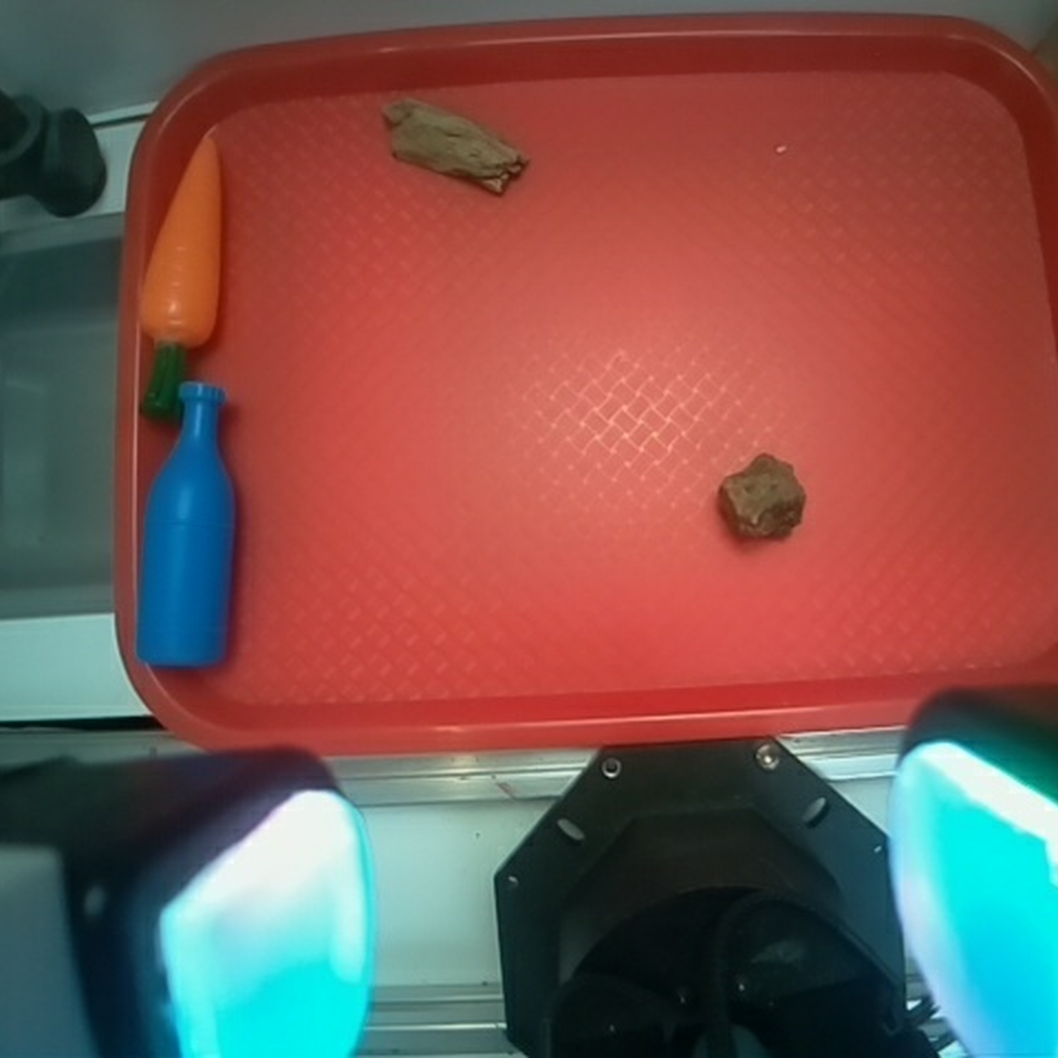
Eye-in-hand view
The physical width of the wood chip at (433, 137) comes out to 2.5 centimetres.
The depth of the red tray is 31.1 centimetres.
